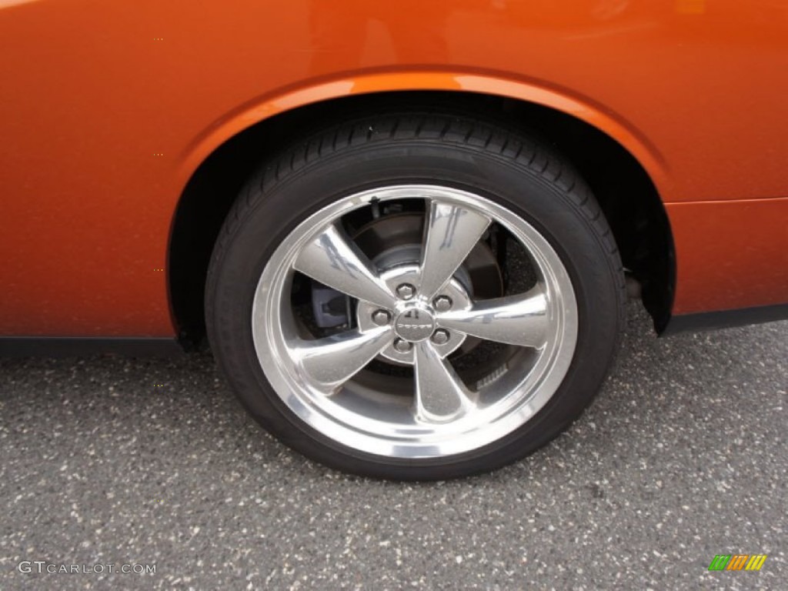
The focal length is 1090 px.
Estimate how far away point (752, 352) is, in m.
2.362
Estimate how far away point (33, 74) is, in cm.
164.9
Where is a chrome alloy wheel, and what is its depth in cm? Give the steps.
Location: (415, 329)
Endpoints: (252, 327), (575, 332)
Apparent size = √((575 − 252)² + (332 − 327)²) = 323 px
Physical size ≈ 58.2 cm
Distance = focal length × physical size / apparent size = 1090 × 58.2 / 323 = 196.4 cm
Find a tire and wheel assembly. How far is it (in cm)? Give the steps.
Location: (415, 295)
Endpoints: (206, 301), (622, 292)
Apparent size = √((622 − 206)² + (301 − 292)²) = 416 px
Physical size ≈ 73.6 cm
Distance = focal length × physical size / apparent size = 1090 × 73.6 / 416 = 192.8 cm
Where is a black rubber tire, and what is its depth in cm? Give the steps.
Location: (392, 165)
Endpoints: (212, 266), (619, 257)
Apparent size = √((619 − 212)² + (266 − 257)²) = 407 px
Physical size ≈ 66.7 cm
Distance = focal length × physical size / apparent size = 1090 × 66.7 / 407 = 178.6 cm
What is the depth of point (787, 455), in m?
2.077
